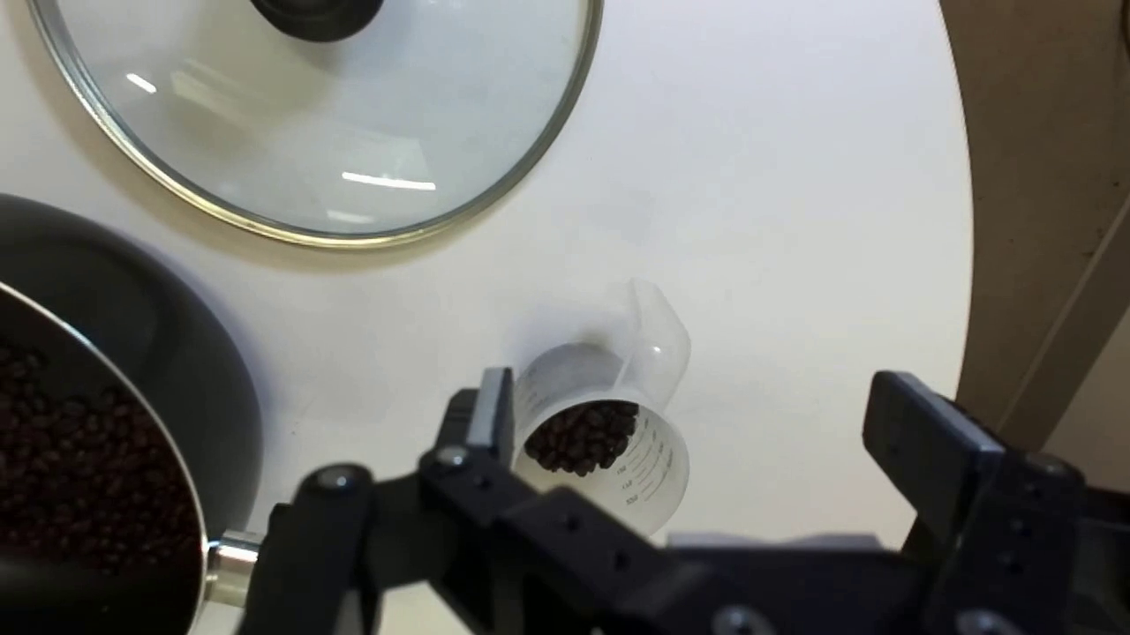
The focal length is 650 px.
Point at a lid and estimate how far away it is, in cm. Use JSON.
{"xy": [339, 120], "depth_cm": 31.2}
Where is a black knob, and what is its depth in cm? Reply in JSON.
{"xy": [320, 27], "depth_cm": 26.7}
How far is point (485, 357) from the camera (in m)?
0.36
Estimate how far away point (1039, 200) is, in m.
1.20
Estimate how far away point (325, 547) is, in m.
0.09
